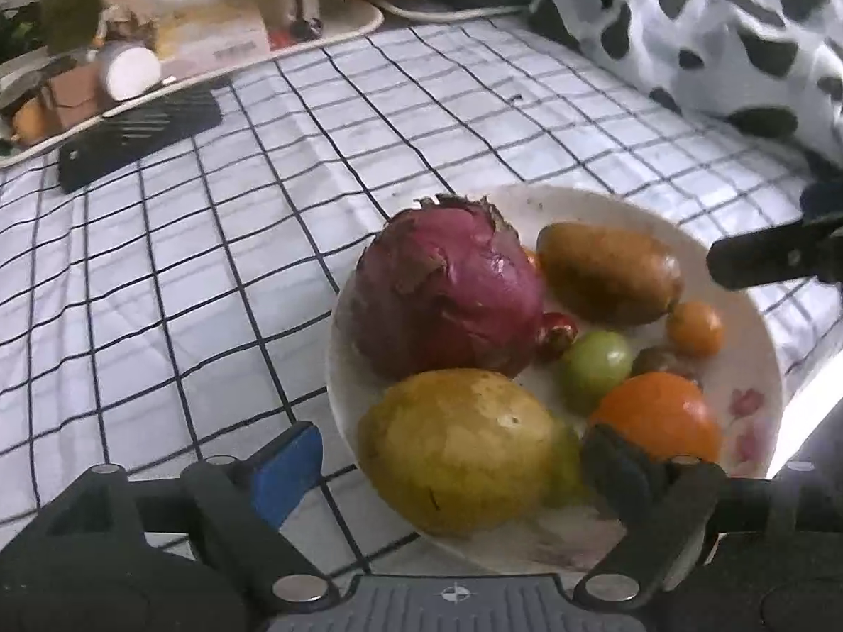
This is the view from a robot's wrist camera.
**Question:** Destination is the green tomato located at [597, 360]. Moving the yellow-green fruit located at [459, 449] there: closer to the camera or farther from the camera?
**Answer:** Farther.

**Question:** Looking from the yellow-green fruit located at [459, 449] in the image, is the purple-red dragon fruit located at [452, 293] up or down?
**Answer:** Up.

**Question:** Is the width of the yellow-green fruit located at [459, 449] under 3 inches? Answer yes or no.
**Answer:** Yes.

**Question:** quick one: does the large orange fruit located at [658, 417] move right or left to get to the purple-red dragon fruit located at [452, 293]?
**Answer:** Left.

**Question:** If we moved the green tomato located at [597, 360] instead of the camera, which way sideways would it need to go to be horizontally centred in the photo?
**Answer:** Left.

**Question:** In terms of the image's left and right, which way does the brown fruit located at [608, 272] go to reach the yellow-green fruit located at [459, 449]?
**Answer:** Left.

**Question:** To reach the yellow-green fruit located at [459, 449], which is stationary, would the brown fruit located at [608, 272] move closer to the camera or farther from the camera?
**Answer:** Closer.

